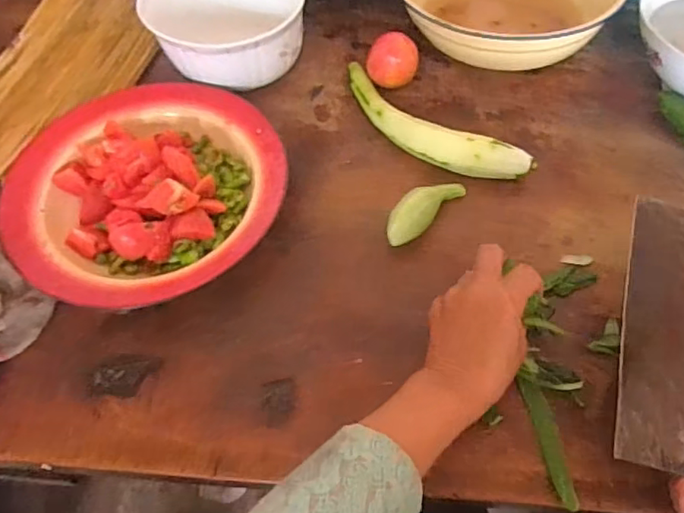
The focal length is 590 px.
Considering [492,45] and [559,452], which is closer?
[559,452]

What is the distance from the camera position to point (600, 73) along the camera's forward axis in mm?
601

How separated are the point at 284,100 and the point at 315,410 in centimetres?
32.2

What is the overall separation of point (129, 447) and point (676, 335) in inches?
15.92

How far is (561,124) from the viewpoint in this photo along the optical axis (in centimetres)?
56.6

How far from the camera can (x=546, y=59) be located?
1.970 feet

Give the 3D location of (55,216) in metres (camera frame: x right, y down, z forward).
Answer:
(-0.236, -0.033, 0.551)

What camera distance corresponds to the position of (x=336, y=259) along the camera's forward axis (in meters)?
0.52

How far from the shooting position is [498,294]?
1.306 ft

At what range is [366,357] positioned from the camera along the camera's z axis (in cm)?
46.6

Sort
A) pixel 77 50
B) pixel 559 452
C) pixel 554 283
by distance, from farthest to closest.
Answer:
1. pixel 77 50
2. pixel 554 283
3. pixel 559 452

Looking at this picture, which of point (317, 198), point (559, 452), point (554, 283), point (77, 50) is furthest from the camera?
point (77, 50)

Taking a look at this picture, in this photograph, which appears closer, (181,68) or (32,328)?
(32,328)

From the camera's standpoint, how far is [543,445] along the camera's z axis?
40.9 cm

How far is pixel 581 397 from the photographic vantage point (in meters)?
0.42

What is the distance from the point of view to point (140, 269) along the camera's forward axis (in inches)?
21.06

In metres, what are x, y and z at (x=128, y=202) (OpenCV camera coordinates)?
(-0.176, -0.045, 0.545)

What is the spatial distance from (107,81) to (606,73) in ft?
1.68

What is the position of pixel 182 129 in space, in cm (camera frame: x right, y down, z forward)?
(-14.4, -12.0, 59.3)

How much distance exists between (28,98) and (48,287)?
0.18m

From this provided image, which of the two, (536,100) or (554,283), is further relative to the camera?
(536,100)

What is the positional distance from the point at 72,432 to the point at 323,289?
0.21 meters

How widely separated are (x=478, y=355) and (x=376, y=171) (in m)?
0.24
